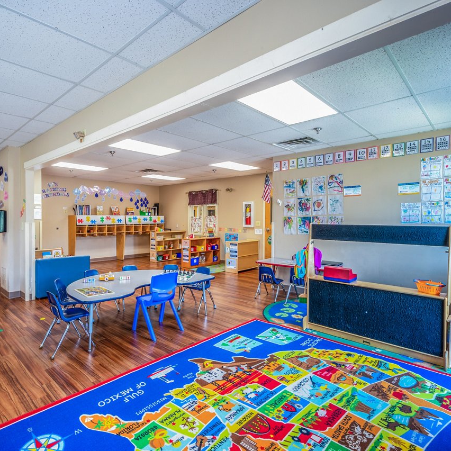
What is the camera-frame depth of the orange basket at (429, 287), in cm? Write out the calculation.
Opposite edges: (413, 281), (444, 286)
Actual size across the line of sight ~ 34.7 cm
Apparent size = sqrt((444 - 413)**2 + (286 - 281)**2) = 31 px
Focal length ~ 290 px
Distance from the camera = focal length * actual size / apparent size = 290 * 34.7 / 31 = 324.6 cm
